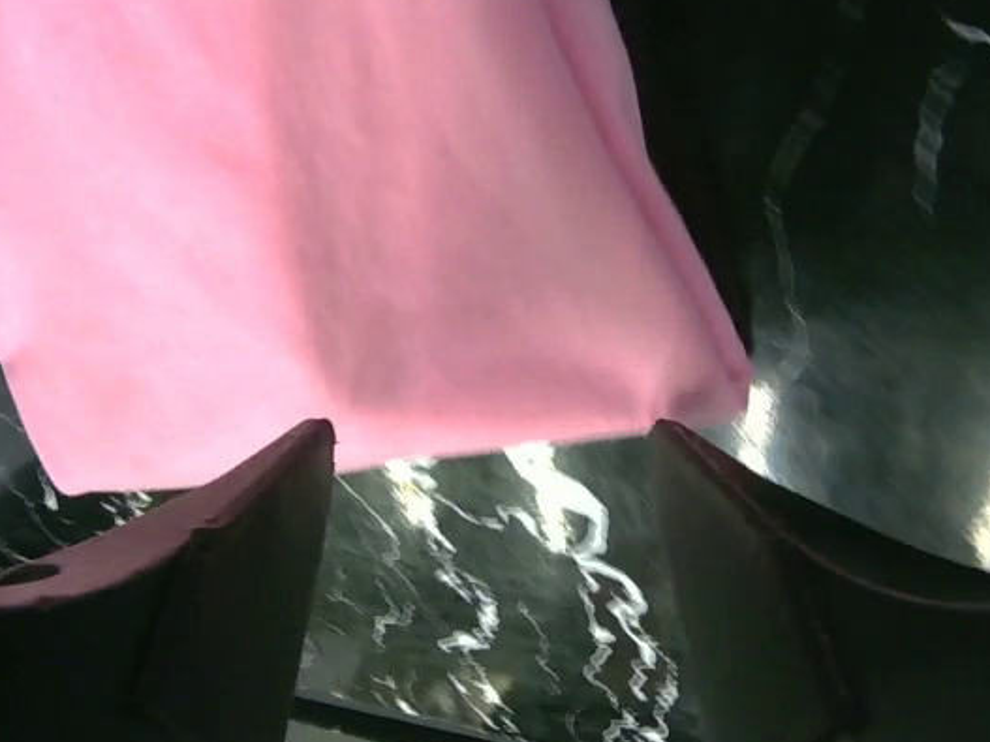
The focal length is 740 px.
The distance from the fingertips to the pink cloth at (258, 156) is 70 millimetres.
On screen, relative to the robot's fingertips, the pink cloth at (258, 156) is higher.
